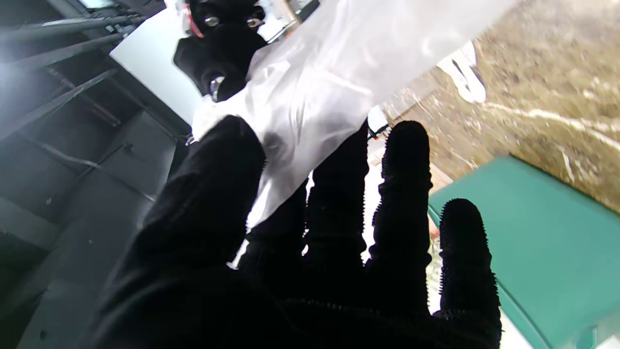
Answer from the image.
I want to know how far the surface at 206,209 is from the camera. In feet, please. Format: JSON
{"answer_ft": 0.2}
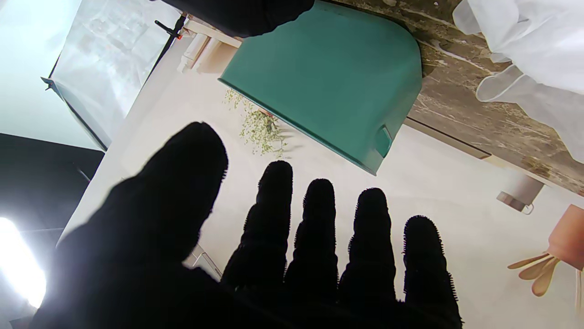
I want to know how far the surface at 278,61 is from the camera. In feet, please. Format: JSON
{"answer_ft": 1.0}
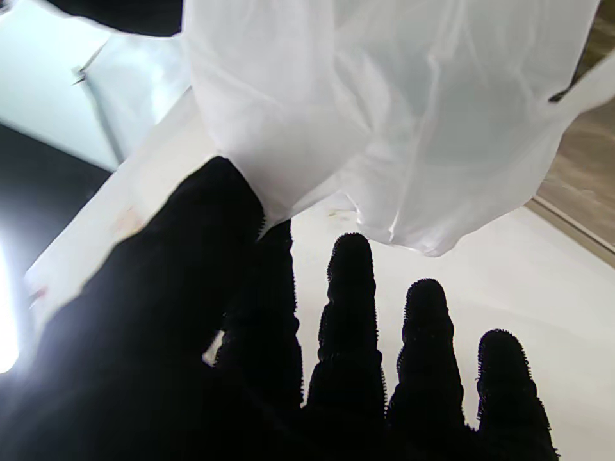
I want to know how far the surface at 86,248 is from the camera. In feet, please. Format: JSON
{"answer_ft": 3.8}
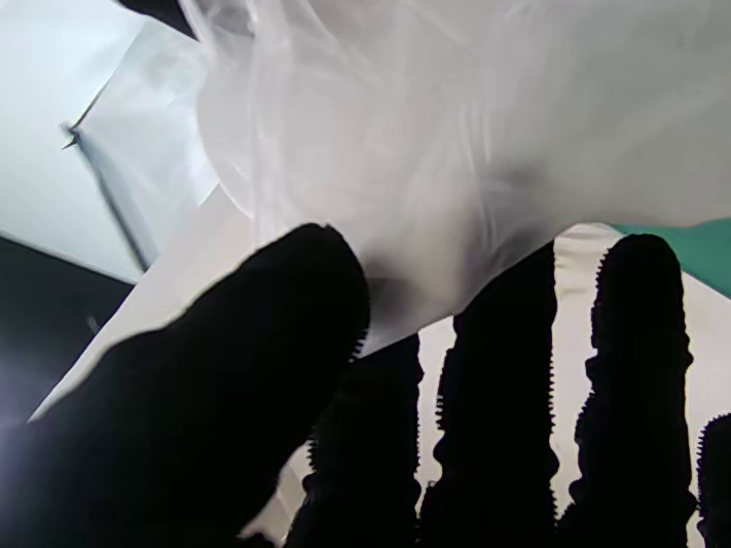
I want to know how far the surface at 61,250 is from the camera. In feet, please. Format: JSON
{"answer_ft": 9.7}
